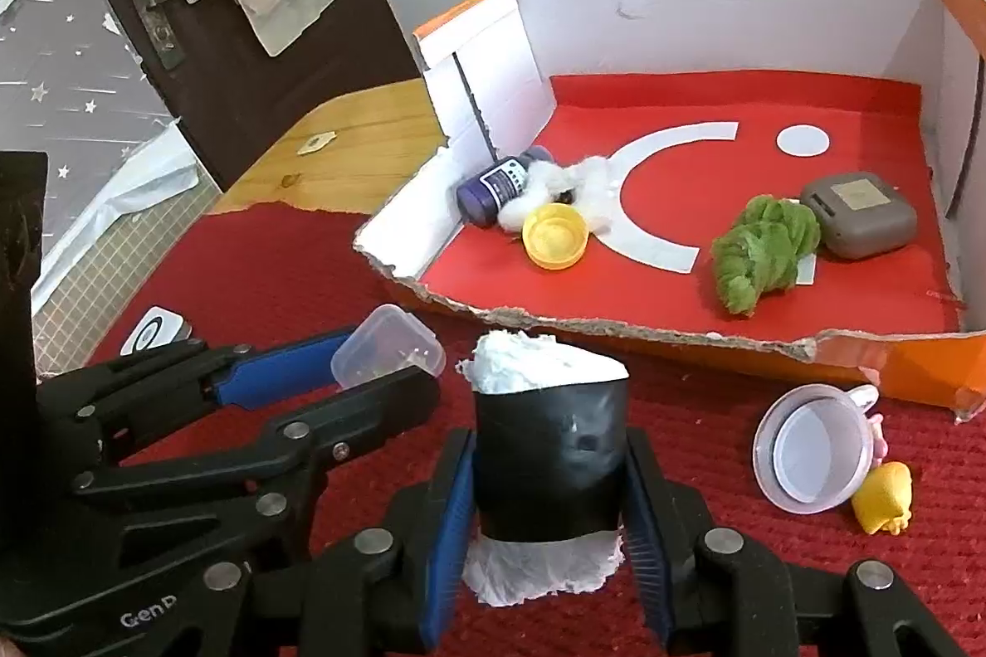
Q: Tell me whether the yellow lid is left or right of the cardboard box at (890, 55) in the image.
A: Left.
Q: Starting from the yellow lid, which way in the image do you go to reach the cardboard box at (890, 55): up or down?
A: Up.
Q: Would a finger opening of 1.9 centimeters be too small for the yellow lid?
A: Yes.
